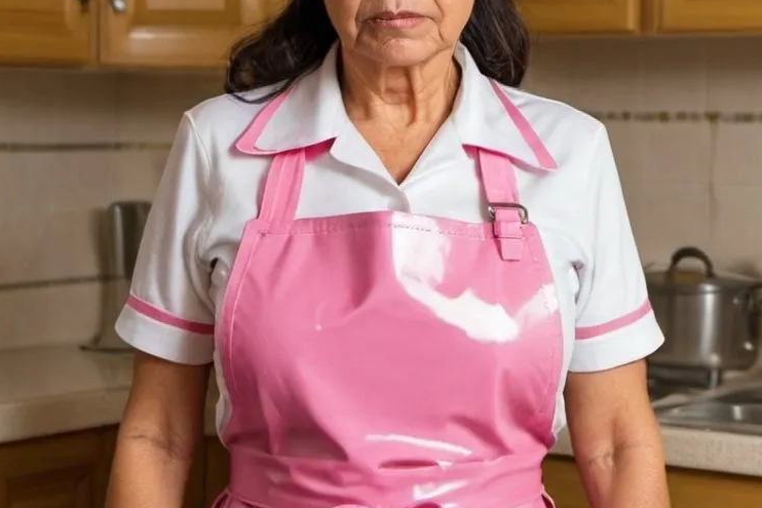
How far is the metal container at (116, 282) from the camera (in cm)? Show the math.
Endpoints: (126, 200), (101, 351)
Actual size ≈ 30.6 cm
Size in the image = sqrt((126 - 101)^2 + (351 - 200)^2) = 153 px
Focal length ≈ 1690 px
Depth = focal length * actual size / size in the image = 1690 * 30.6 / 153 = 338.0 cm
